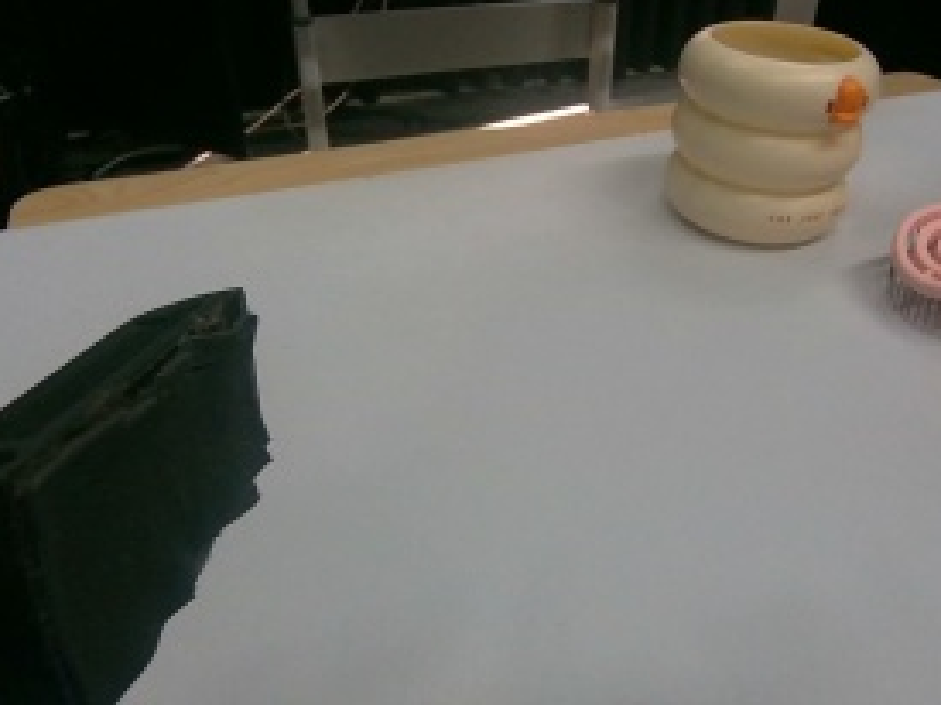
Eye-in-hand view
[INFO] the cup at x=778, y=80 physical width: 9.8 cm
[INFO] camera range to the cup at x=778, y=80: 35.3 cm
